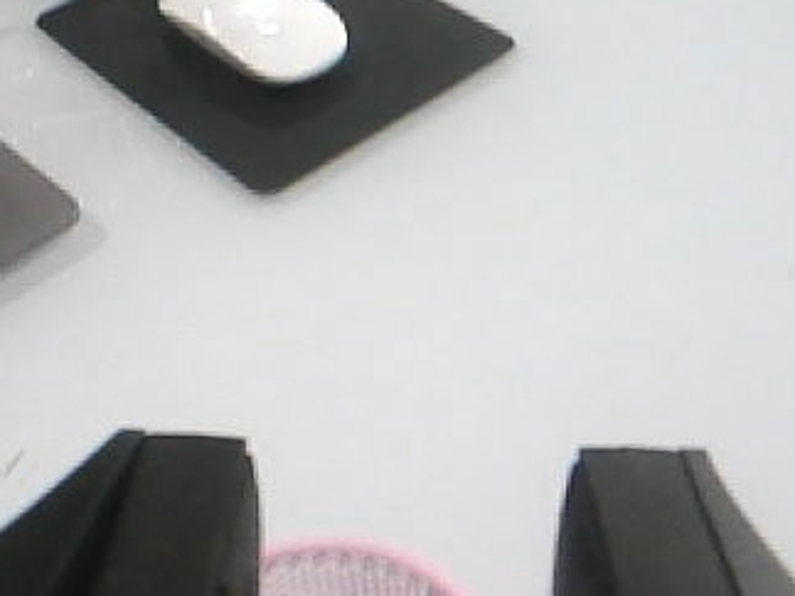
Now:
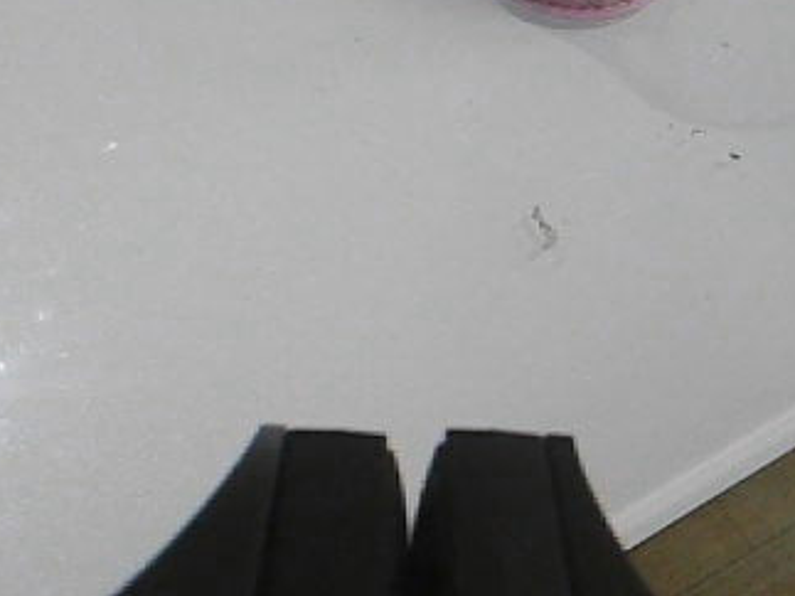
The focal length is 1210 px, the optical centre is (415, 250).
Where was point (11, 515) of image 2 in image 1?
out of view
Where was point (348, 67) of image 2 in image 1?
out of view
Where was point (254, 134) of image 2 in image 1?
out of view
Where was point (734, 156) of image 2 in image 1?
out of view
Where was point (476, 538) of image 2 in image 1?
on the gripper
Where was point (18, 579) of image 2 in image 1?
out of view
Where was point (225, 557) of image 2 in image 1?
on the gripper
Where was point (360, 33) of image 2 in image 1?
out of view
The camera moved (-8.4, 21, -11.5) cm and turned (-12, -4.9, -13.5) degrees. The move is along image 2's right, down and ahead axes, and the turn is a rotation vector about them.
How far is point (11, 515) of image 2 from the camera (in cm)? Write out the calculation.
Match in image 1: out of view, so can't triangulate
Estimated depth ≈ 34.1 cm
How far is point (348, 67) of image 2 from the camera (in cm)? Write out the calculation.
Match in image 1: out of view, so can't triangulate
Estimated depth ≈ 43.6 cm
